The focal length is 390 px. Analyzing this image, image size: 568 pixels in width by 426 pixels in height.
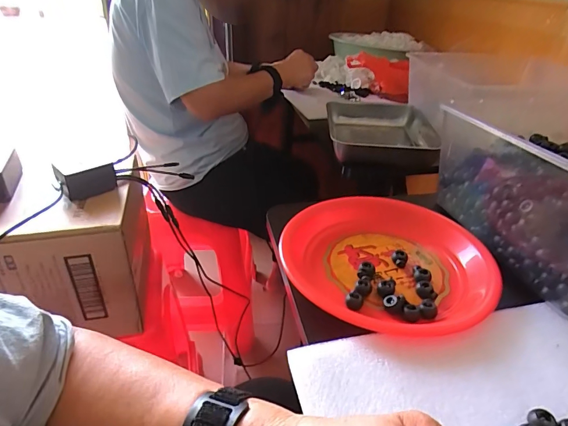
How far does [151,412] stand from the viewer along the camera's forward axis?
263 millimetres

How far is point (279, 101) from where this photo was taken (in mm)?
1012

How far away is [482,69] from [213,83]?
647mm

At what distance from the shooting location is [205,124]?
2.832ft

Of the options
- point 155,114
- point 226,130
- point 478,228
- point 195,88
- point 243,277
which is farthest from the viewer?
point 243,277

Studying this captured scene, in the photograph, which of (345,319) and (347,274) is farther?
(347,274)

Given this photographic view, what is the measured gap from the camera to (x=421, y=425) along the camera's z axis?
215mm

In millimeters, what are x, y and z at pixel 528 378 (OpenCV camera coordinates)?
(202, 137, 319)

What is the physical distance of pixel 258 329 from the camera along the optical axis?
3.751ft

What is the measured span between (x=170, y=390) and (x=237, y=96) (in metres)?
0.657

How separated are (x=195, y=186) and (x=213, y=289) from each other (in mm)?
337

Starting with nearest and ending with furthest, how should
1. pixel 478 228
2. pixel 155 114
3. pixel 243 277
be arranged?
pixel 478 228
pixel 155 114
pixel 243 277

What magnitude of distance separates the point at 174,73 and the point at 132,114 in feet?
0.513

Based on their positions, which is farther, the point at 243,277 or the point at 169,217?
the point at 243,277

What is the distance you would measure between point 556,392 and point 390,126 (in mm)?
643

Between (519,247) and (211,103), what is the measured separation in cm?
63.0

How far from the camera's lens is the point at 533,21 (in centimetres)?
90.7

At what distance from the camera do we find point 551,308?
1.259 feet

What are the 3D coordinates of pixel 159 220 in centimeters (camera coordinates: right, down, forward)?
(-32.7, 2.1, 101.4)

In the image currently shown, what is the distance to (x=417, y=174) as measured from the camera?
0.693 meters

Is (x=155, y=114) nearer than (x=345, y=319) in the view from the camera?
No

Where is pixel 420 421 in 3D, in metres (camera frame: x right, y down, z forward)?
(0.076, 0.116, 0.217)

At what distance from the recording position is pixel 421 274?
41.6 cm
